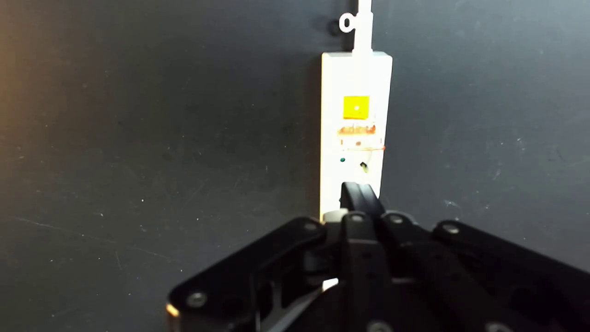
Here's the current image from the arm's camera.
How far is the surface at (337, 96) from me, looking through this camera? Use a full sentence. Answer: Measured from the camera, the surface at (337, 96) is 27.5 cm away.
Is the surface at (378, 42) out past 60 cm from the camera? True or false? Answer: False
is the surface at (3, 120) nearer to camera compared to the surface at (472, 256)
True or false? Answer: False
The surface at (501, 208) and the surface at (380, 102): which one is nearer to the camera? Use a full sentence. Answer: Out of the surface at (501, 208) and the surface at (380, 102), closest to the camera is the surface at (380, 102).
What's the depth to the surface at (164, 180)? Use a full sentence. Answer: Along the camera's viewing axis, the surface at (164, 180) is 33.0 cm out.
Find the real distance, not the image one, between the surface at (378, 42) and the surface at (380, 102). Use a full sentence. Answer: A string stretched from the surface at (378, 42) to the surface at (380, 102) would measure 5.3 cm.
